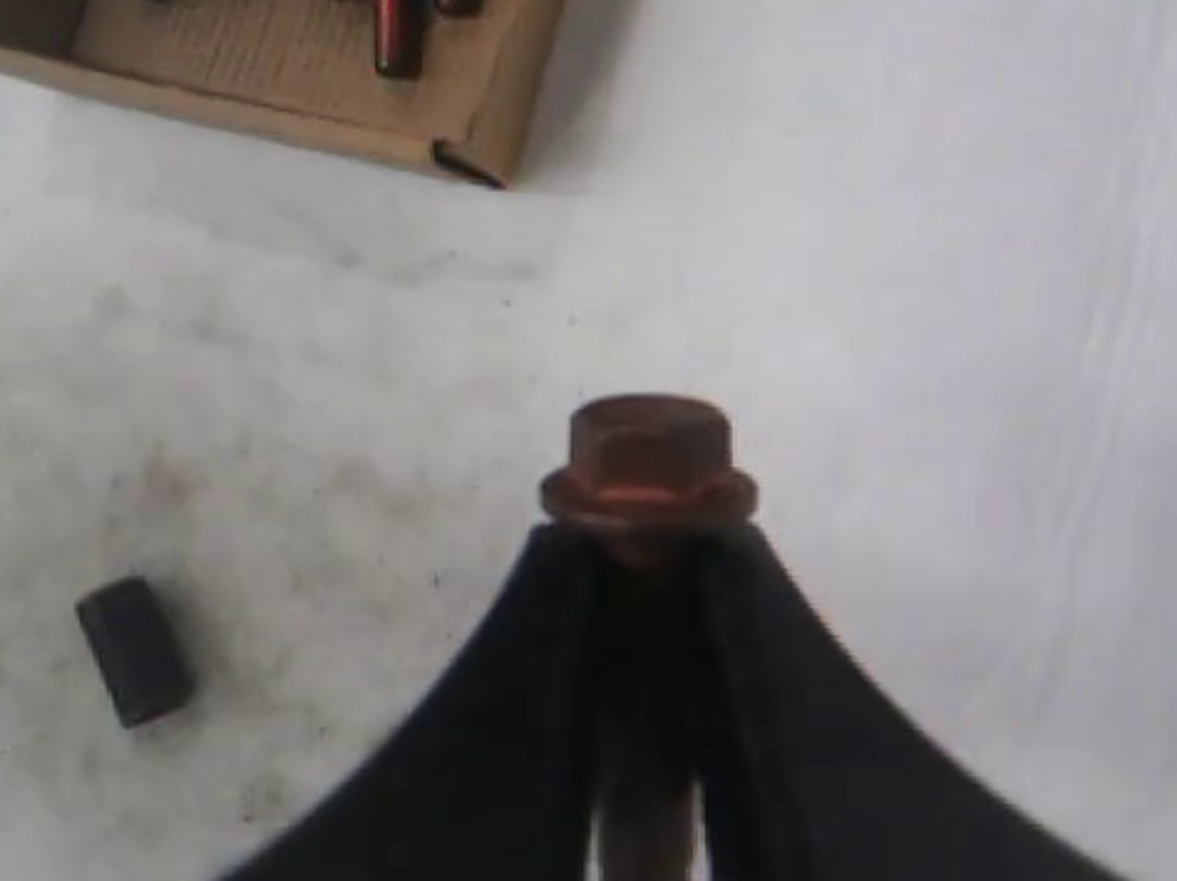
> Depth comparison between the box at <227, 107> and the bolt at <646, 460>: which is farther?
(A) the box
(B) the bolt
(A)
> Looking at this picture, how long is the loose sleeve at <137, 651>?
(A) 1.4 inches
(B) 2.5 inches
(A)
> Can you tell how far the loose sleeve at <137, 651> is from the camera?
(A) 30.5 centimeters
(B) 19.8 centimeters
(A)
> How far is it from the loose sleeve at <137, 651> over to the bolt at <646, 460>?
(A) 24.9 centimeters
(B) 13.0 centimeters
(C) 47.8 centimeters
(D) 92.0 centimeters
(A)
